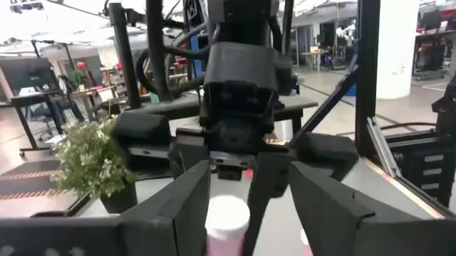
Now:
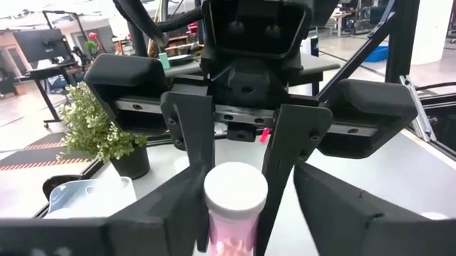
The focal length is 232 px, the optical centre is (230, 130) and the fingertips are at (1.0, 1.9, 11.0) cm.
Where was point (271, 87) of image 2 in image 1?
[253, 138]
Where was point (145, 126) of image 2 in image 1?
[150, 168]
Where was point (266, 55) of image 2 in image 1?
[249, 114]
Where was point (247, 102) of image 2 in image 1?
[234, 149]
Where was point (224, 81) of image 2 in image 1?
[217, 134]
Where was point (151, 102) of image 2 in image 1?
[157, 148]
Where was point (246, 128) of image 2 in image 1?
[233, 169]
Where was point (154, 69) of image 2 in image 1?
[163, 124]
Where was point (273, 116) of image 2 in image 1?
[255, 160]
